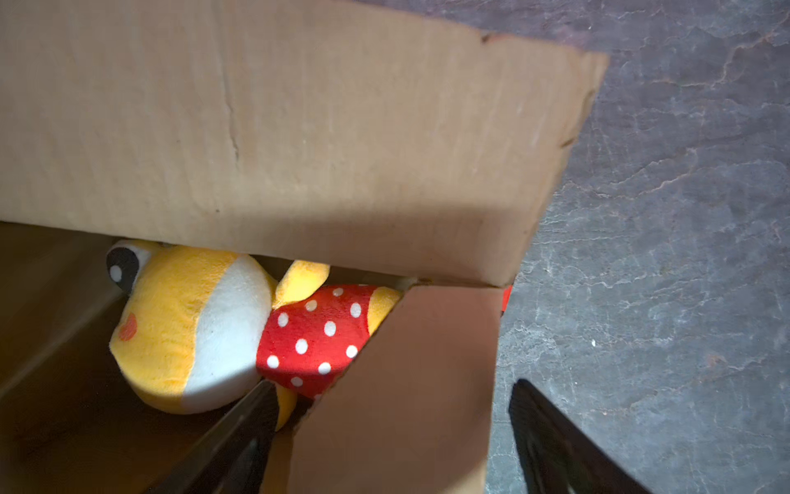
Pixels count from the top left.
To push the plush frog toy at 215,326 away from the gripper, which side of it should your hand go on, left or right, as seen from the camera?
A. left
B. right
B
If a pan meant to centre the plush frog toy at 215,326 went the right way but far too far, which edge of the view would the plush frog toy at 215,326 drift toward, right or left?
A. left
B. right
B
